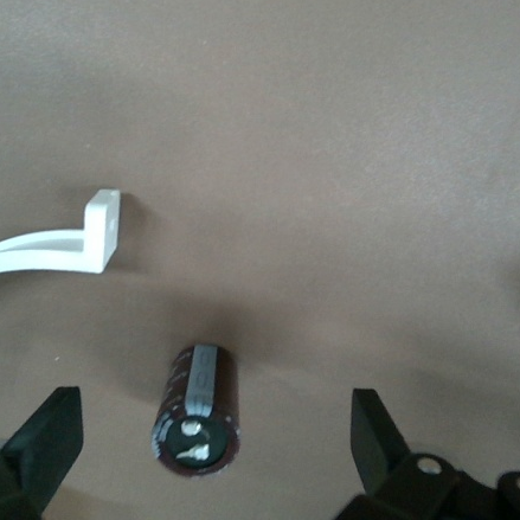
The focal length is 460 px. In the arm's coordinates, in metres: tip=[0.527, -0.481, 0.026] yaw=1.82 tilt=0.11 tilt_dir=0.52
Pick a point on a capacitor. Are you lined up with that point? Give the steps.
Capacitor: pixel (198, 410)
Spot straight below the gripper: (216, 414)
Error right in the picture ≈ -0.006 m
Error up in the picture ≈ 0.010 m
Picture right, in the arm's axes = (cos(yaw), sin(yaw)) = (cos(1.82), sin(1.82)) = (-0.247, 0.969)
Picture up, in the arm's axes = (-sin(yaw), cos(yaw)) = (-0.969, -0.247)
Move = error right × picture right + error up × picture up = -0.006 × (-0.247, 0.969) + 0.010 × (-0.969, -0.247) = (-0.008, -0.008) m
Goal = tip + move = (0.527, -0.481) + (-0.008, -0.008) = (0.519, -0.489) m
Distance to move = √((-0.008)² + (-0.008)²) = 0.011 m
Lined up (within 0.02 m)? 0.011 < 0.02, so yes
